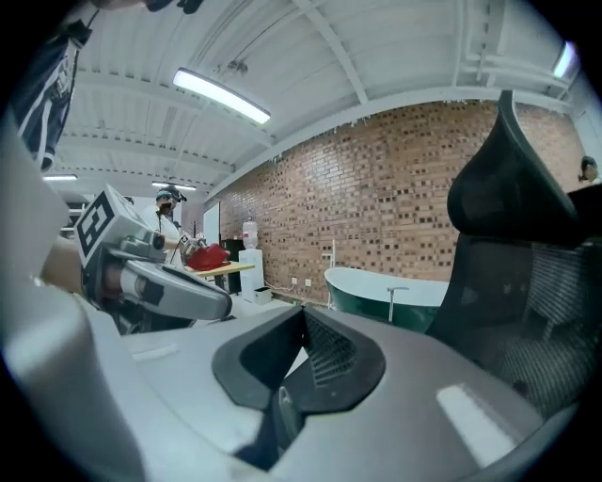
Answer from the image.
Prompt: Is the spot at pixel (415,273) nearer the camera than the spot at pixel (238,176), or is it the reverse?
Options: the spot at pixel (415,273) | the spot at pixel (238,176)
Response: the spot at pixel (415,273)

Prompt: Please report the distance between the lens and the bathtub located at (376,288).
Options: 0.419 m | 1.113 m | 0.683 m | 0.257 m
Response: 1.113 m

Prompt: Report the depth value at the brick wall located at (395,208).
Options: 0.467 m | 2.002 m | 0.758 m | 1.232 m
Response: 1.232 m

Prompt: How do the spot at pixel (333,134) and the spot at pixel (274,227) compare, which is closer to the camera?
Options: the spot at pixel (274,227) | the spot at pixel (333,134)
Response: the spot at pixel (333,134)

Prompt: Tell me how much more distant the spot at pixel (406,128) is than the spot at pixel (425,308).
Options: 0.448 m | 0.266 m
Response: 0.448 m

